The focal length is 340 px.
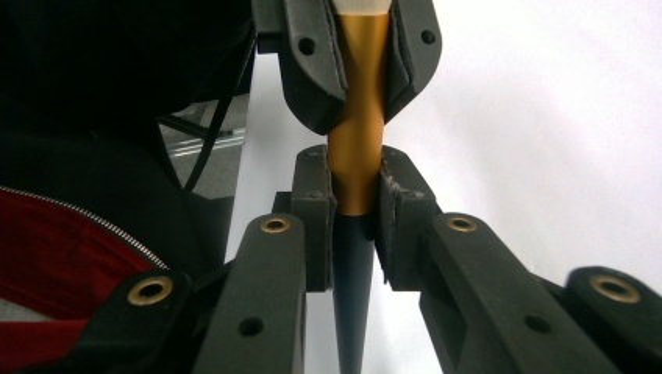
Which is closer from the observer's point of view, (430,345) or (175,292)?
(175,292)

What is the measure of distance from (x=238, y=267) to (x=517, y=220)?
188 mm

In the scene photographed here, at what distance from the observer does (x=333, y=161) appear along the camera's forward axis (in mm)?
95

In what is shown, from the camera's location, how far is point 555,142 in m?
0.227

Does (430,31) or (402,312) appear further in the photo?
(402,312)

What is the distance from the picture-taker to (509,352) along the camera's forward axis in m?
0.044

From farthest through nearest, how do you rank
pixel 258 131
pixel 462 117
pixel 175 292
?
pixel 258 131 → pixel 462 117 → pixel 175 292

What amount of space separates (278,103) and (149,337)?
0.287m

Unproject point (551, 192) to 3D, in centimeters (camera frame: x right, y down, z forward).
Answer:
(13.5, 0.4, 20.5)

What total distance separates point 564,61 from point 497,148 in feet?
0.374

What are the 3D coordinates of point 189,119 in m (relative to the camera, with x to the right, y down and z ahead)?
(-0.593, -0.284, 1.426)

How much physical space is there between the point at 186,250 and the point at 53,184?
9.7cm

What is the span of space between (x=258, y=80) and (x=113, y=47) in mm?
129

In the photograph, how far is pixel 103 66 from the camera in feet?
0.880

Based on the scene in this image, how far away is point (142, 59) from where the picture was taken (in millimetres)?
277

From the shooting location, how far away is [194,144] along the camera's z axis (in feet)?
4.529

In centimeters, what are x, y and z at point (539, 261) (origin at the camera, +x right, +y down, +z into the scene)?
(11.3, 4.0, 18.2)

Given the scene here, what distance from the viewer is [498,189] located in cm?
21.4

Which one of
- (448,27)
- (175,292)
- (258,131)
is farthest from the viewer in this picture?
(448,27)

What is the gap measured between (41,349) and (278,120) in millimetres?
218

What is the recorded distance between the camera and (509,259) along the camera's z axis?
0.063m

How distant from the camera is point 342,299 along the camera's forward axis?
0.353 feet

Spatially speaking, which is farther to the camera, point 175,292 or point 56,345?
point 56,345
